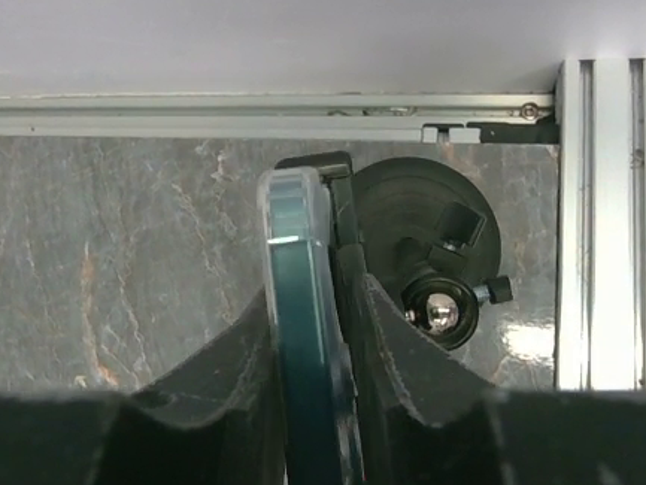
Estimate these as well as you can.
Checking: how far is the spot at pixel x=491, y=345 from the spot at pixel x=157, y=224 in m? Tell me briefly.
That's roughly 0.248 meters.
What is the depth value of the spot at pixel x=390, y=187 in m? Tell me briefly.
0.370 meters, roughly.
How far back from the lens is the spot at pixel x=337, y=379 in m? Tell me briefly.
Around 0.117 meters.
